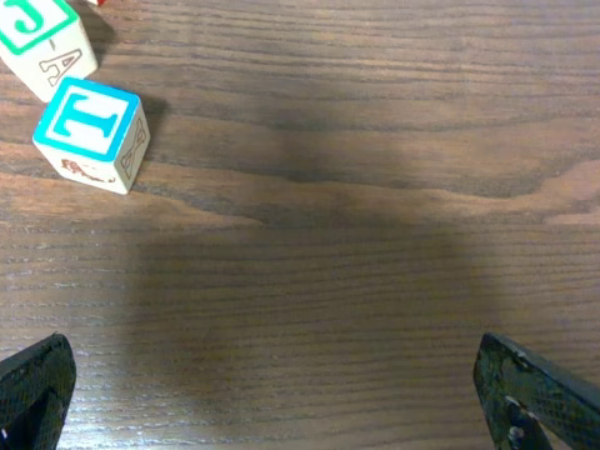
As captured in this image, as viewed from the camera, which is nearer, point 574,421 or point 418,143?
point 574,421

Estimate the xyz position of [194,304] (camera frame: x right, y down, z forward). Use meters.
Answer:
(-0.043, 0.032, 0.161)

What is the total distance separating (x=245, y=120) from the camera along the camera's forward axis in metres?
0.19

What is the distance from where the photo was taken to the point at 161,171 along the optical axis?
17.5 centimetres

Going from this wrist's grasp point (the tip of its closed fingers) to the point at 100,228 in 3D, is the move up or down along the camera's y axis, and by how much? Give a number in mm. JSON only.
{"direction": "up", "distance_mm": 33}

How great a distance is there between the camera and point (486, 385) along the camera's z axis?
0.10 metres

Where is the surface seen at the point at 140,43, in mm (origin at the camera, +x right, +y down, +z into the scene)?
(-79, -90, 193)

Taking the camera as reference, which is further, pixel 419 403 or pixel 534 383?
pixel 419 403

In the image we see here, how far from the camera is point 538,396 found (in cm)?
7.8

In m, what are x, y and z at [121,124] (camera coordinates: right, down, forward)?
(-0.066, -0.038, 0.146)

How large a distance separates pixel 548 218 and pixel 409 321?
0.300ft

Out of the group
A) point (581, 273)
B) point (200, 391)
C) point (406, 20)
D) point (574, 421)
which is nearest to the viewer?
point (574, 421)

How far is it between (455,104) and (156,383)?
195 mm

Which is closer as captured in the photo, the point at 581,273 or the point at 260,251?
the point at 260,251

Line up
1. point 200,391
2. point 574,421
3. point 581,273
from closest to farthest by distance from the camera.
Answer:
point 574,421, point 200,391, point 581,273

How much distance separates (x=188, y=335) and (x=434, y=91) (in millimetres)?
172

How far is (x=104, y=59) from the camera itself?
7.32 inches

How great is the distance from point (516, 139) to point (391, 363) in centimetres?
13.4

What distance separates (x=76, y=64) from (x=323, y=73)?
0.12 metres

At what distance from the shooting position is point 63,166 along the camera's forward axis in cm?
15.2

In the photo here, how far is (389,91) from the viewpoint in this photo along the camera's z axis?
212 mm

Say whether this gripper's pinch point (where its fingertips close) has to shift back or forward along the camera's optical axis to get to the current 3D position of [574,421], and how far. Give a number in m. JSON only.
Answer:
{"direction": "back", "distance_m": 0.024}

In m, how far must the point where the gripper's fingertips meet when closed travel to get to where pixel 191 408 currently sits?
0.07

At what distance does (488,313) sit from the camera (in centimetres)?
18.5

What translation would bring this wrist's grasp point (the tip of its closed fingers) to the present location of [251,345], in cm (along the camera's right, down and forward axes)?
(-1.1, 1.4, 6.6)

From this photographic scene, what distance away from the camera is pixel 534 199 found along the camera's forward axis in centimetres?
20.8

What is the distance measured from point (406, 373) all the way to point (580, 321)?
0.09 m
